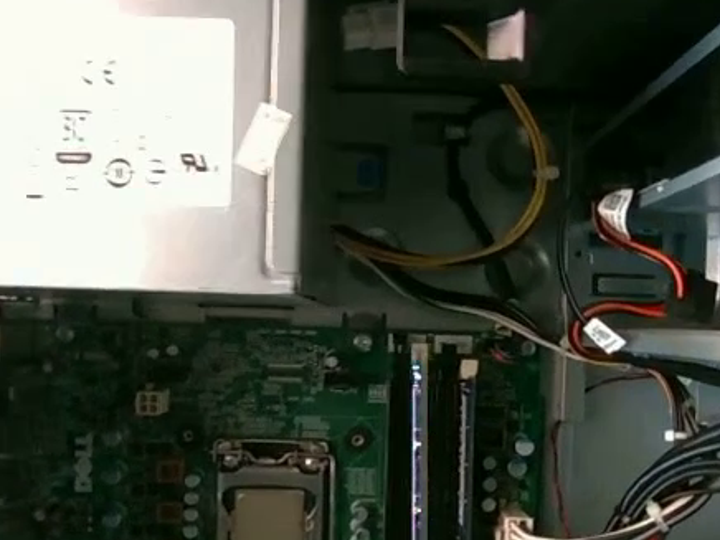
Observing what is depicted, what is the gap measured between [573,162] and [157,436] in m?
0.22

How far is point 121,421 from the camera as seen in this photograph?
0.29 metres

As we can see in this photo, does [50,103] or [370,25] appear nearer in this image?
[50,103]

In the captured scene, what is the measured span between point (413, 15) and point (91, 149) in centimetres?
7.9

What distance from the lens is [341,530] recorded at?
0.28 metres

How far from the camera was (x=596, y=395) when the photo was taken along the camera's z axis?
0.30 metres

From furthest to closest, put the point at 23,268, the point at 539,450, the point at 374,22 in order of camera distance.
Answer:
the point at 539,450 > the point at 374,22 > the point at 23,268

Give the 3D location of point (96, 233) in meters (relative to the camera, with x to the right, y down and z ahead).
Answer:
(-0.059, -0.008, 0.150)

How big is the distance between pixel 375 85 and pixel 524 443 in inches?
6.69

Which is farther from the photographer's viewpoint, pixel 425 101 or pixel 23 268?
pixel 425 101

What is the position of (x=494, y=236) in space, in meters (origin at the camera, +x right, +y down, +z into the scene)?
(0.062, -0.015, 0.300)

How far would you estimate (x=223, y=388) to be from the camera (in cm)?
28.7

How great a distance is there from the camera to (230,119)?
15.1 cm

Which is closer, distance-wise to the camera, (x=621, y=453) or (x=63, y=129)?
(x=63, y=129)

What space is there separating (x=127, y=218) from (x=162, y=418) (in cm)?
16.0

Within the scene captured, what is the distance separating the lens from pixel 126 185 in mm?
151

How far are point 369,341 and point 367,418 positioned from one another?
0.03 m

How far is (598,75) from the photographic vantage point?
24.2 cm

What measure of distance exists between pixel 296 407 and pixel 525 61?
0.18 m

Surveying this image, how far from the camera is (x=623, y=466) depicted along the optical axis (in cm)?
29.5

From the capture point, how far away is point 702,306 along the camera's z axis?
0.21 m

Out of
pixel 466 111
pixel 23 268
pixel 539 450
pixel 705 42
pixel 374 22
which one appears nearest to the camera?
pixel 23 268

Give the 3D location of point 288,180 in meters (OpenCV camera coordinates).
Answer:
(-0.016, -0.020, 0.150)
